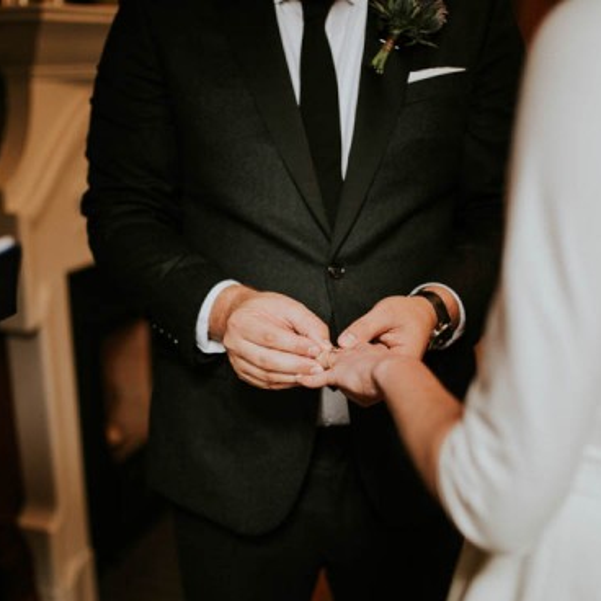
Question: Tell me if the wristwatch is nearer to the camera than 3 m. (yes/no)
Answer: yes

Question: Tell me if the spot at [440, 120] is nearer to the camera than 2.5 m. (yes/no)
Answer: yes

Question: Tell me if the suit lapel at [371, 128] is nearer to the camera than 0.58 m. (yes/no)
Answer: no

